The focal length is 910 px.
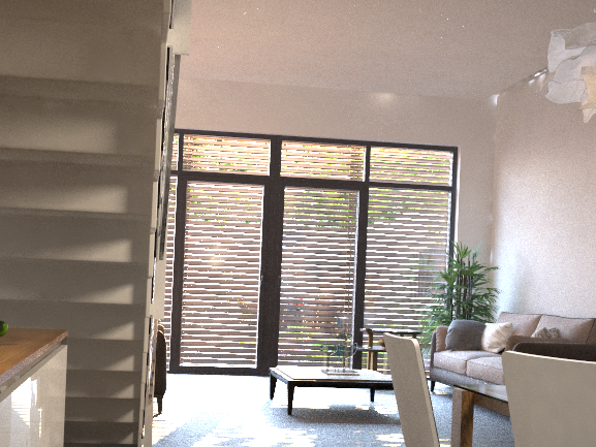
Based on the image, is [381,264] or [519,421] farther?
[381,264]

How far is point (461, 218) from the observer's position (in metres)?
11.4

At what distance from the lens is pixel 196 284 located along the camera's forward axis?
10.9 metres

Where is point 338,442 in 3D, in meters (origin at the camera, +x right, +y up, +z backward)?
(0.28, -1.53, -6.31)

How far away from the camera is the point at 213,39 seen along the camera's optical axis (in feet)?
29.2

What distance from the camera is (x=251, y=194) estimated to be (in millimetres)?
11105

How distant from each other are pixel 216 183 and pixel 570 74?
8256mm

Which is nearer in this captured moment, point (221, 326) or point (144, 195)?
point (144, 195)

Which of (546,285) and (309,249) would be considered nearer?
(546,285)

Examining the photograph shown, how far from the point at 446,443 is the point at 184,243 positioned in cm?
517

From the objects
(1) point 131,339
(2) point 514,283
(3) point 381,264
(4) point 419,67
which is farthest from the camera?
(3) point 381,264

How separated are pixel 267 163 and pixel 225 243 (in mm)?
1091

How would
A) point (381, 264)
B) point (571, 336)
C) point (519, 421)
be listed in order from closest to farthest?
point (519, 421) < point (571, 336) < point (381, 264)

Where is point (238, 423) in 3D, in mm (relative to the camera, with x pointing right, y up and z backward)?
(-463, -1547, -6967)

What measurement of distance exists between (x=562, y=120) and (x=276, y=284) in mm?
3739

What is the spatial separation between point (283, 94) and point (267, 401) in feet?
13.5

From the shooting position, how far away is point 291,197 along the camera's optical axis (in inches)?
441

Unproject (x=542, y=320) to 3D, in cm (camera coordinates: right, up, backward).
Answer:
(238, -95, -894)

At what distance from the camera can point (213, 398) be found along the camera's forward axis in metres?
8.45

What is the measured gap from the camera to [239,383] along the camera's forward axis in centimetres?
993

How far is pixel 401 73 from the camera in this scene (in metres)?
10.0

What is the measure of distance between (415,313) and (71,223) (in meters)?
8.25

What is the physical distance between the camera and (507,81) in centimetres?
1017
